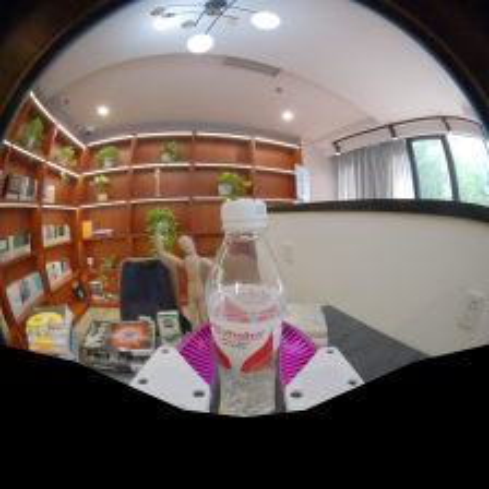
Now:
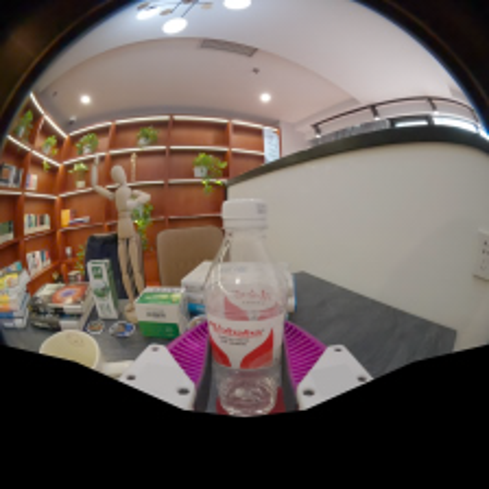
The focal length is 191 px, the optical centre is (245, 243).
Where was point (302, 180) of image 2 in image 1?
[333, 227]
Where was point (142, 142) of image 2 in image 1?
[166, 158]
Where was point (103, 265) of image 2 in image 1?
[175, 317]
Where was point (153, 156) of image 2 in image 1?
[177, 172]
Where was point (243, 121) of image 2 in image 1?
[265, 138]
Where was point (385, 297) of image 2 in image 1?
[391, 332]
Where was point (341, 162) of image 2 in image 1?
[369, 219]
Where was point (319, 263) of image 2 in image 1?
[343, 299]
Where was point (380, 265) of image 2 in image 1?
[391, 308]
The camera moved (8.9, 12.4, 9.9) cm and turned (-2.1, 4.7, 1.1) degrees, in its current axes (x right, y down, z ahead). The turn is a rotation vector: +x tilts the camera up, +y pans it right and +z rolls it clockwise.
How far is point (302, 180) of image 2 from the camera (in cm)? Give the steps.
Match in image 1: (333, 227)
Lens distortion: too large to triangulate
Depth by eye ≈ 62.0 cm
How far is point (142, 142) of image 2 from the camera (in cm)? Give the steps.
Match in image 1: (166, 158)
Lens distortion: too large to triangulate
Depth by eye ≈ 182.8 cm
